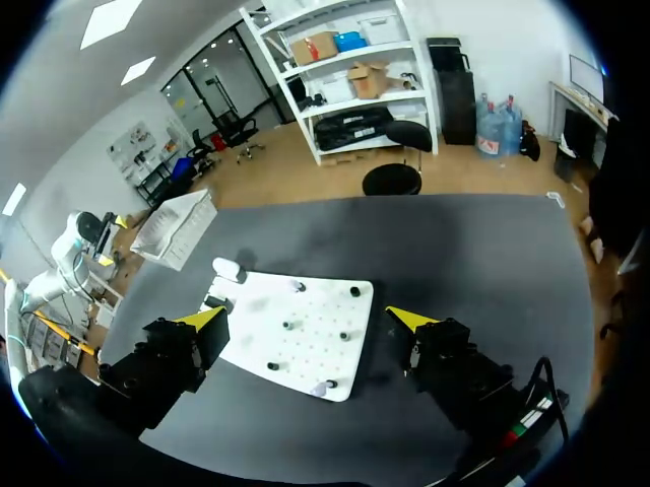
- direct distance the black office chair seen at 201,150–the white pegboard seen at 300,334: 434.9 cm.
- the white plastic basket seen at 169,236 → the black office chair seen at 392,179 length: 106.9 cm.
